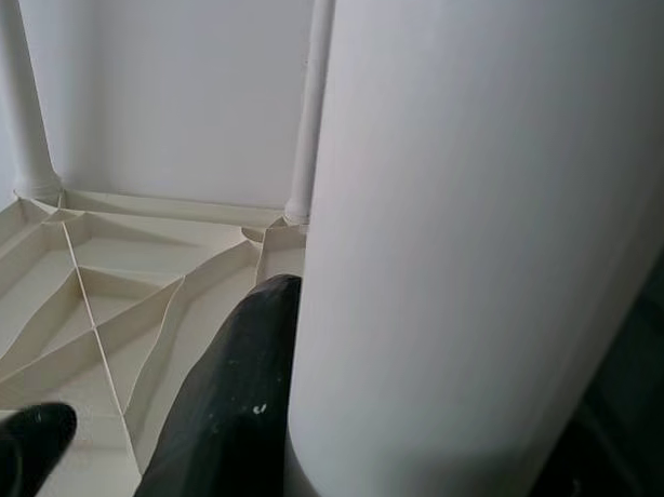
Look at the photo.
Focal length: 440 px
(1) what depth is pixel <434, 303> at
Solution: 2.2in
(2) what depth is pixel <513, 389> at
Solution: 2.5in
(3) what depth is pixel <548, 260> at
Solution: 2.2in
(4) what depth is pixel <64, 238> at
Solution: 21.5in
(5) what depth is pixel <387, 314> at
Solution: 2.3in
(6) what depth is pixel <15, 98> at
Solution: 19.2in
